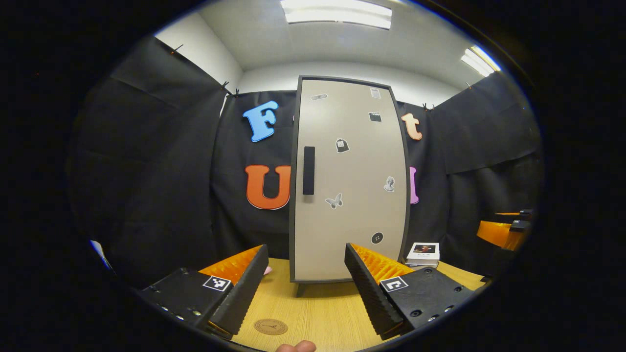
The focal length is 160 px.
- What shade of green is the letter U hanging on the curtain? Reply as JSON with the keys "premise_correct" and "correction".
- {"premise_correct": false, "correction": "The letter U is orange-red, not green."}
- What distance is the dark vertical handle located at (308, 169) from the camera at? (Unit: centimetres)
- 42.3 cm
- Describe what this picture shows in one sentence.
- A fisheye view shows a gripper's two black and orange jaws in front of a tall, pale cabinet with stickers on its door, with colourful letters hanging on black curtains behind it.
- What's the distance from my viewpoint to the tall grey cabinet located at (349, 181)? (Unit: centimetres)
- 43.0 cm
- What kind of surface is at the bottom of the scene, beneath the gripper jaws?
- A light wooden tabletop
